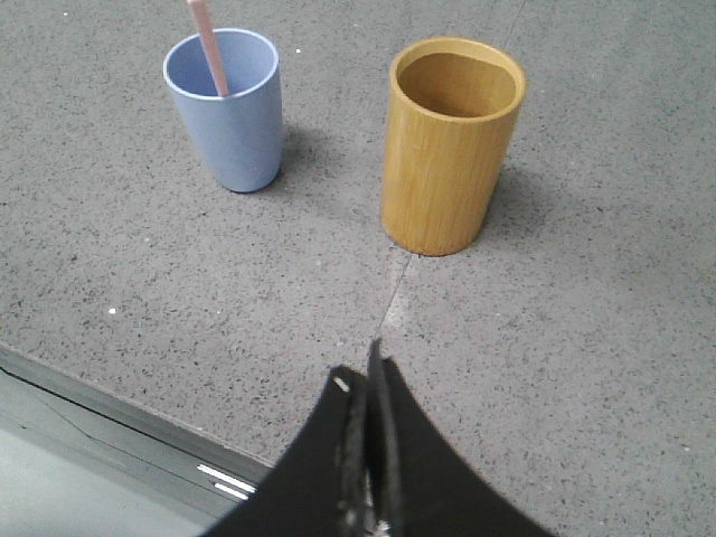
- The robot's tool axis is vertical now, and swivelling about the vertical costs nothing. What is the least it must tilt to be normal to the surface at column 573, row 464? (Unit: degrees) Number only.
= 0
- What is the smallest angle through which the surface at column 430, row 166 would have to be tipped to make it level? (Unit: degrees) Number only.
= 90
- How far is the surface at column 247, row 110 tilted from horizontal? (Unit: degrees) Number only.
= 86
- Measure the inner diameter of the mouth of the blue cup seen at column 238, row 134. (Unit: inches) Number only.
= 2.9
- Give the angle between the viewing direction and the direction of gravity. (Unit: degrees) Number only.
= 34
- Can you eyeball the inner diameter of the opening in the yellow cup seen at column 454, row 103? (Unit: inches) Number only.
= 3.0
